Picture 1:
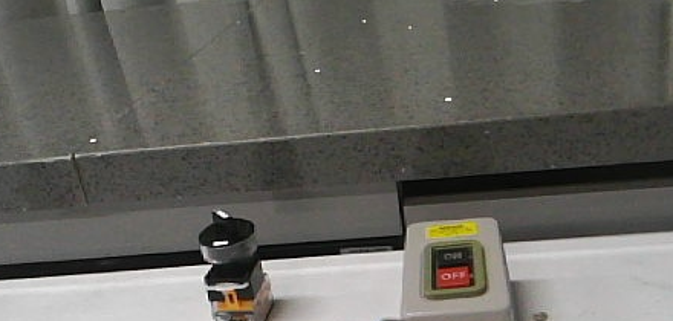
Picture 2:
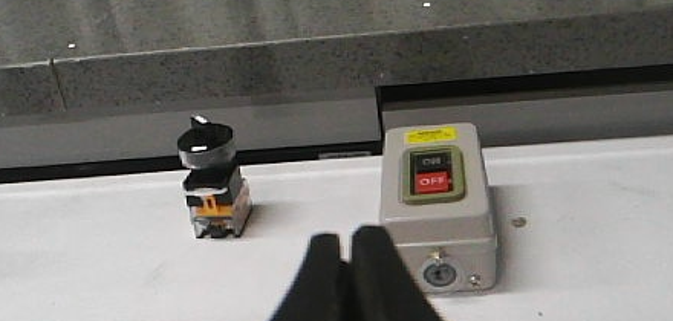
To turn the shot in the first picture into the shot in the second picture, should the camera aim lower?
Yes.
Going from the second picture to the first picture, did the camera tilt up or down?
Up.
